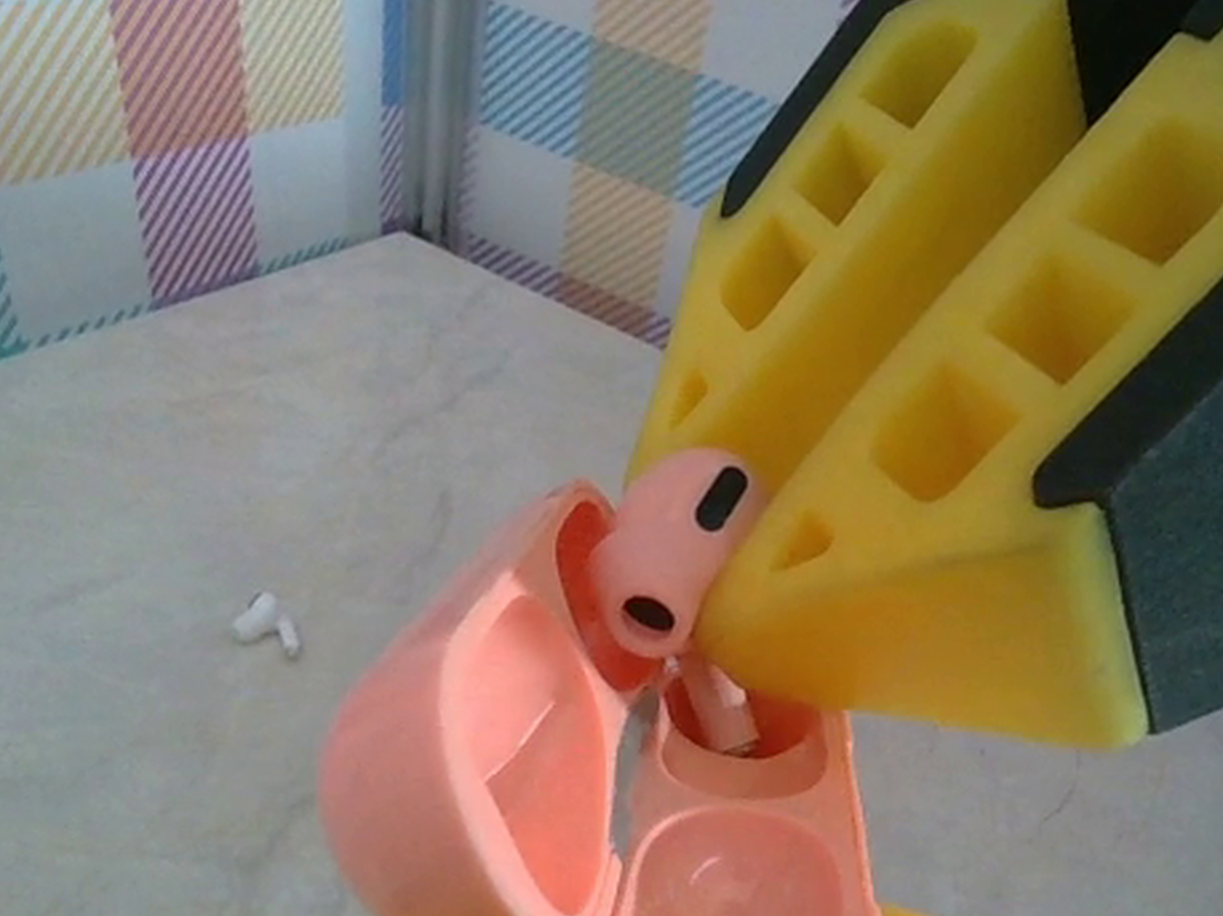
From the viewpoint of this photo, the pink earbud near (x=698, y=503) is 9.6 centimetres away.
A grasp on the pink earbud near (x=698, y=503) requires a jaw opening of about 1.0 centimetres.
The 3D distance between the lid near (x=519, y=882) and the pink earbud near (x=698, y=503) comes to 4.6 centimetres.
